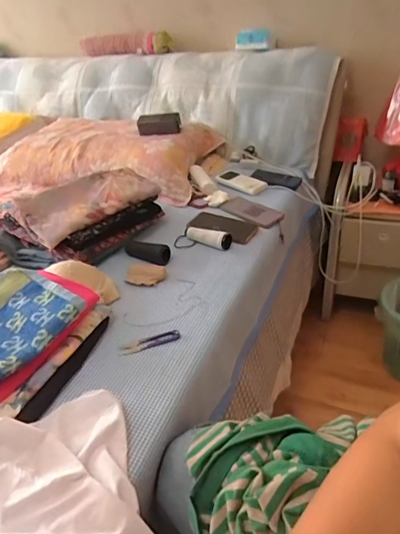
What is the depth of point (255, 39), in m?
1.34
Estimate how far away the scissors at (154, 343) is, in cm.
67.9
